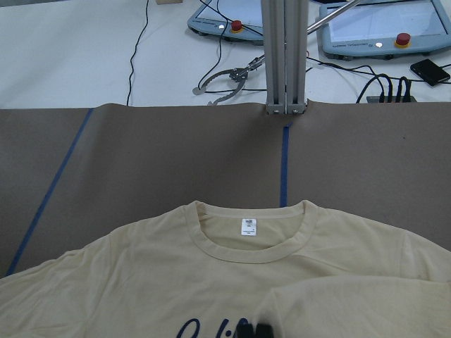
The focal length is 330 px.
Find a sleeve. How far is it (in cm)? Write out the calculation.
Position in the image: (425, 260)
Endpoints: (424, 280), (429, 240)
Span in the image = sqrt((429 - 424)^2 + (280 - 240)^2) = 40 px
Physical span: about 5.3 cm
Distance from the camera = focal length * physical span / span in the image = 330 * 5.3 / 40 = 43.7 cm
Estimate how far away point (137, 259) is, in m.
0.465
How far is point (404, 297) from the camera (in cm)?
37.9
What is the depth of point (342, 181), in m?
0.488
